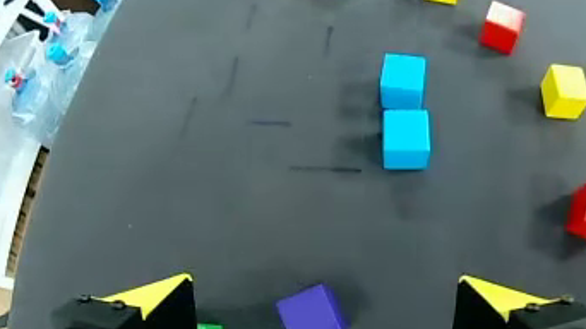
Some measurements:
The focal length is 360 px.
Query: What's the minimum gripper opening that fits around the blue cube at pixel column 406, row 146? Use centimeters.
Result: 2.9
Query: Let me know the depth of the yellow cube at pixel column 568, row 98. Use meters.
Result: 0.219
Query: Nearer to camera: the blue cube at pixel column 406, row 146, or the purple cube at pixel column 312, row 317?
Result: purple cube
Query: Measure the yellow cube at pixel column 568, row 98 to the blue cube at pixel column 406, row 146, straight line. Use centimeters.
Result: 13.2
